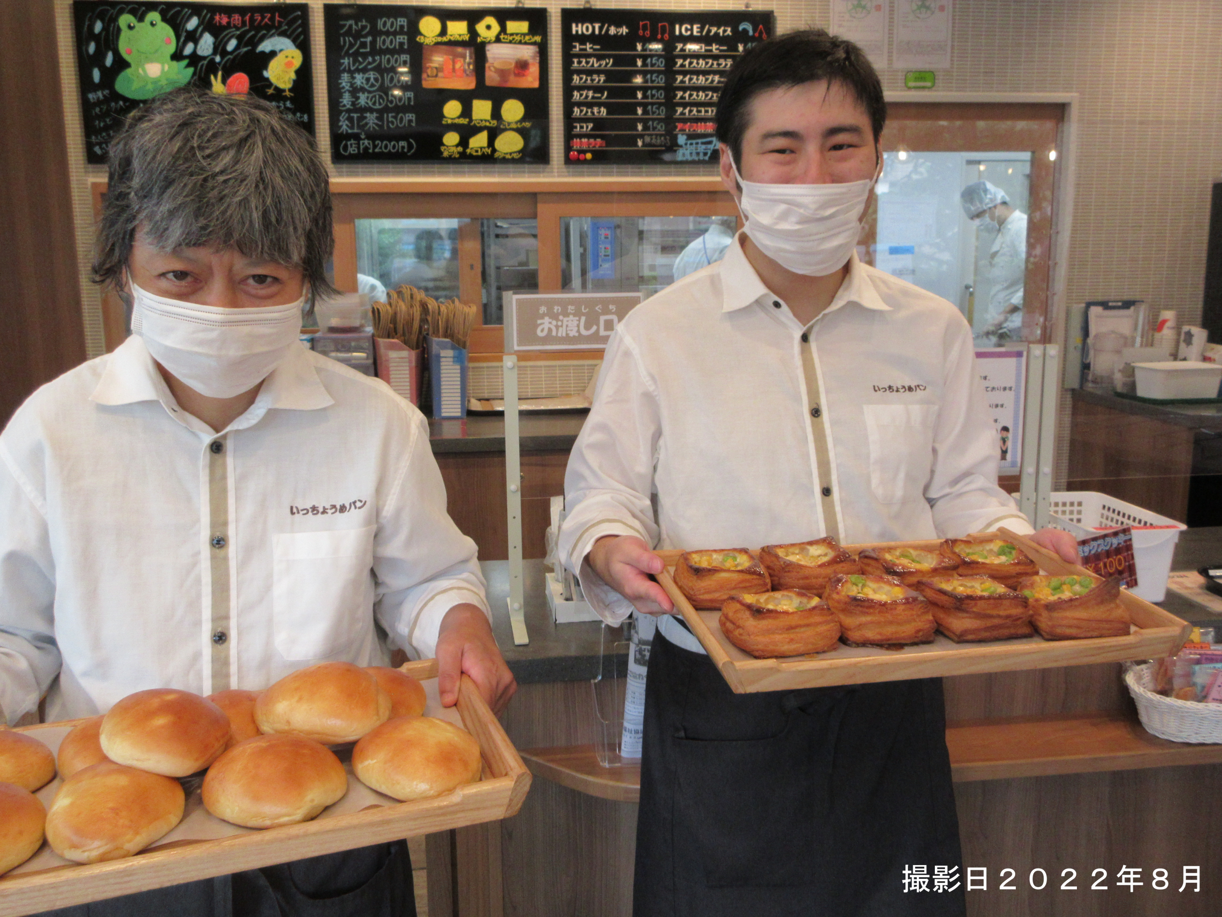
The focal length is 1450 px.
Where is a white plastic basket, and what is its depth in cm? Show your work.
Pixel: (1113, 516)
Opposite edges: (1058, 492), (1170, 564)
Span in pixels = √((1170 - 1058)² + (564 - 492)²) = 133 px
Actual span ≈ 18.8 cm
Distance = focal length · actual span / span in pixels = 1450 · 18.8 / 133 = 205.0 cm
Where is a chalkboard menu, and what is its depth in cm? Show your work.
Pixel: (648, 80)
Opposite edges: (565, 121), (773, 23)
Span in pixels = √((773 - 565)² + (121 - 23)²) = 230 px
Actual span ≈ 56.2 cm
Distance = focal length · actual span / span in pixels = 1450 · 56.2 / 230 = 354.3 cm
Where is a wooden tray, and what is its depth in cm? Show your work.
Pixel: (936, 653)
Opposite edges: (705, 649), (1189, 627)
Span in pixels = √((1189 - 705)² + (649 - 627)²) = 484 px
Actual span ≈ 44.0 cm
Distance = focal length · actual span / span in pixels = 1450 · 44.0 / 484 = 131.8 cm
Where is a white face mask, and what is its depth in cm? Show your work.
Pixel: (215, 340)
Opposite edges: (132, 330), (298, 346)
Span in pixels = √((298 - 132)² + (346 - 330)²) = 167 px
Actual span ≈ 14.5 cm
Distance = focal length · actual span / span in pixels = 1450 · 14.5 / 167 = 125.9 cm
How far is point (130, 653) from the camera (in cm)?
129.0
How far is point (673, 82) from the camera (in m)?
3.552
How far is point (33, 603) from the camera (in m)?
1.301
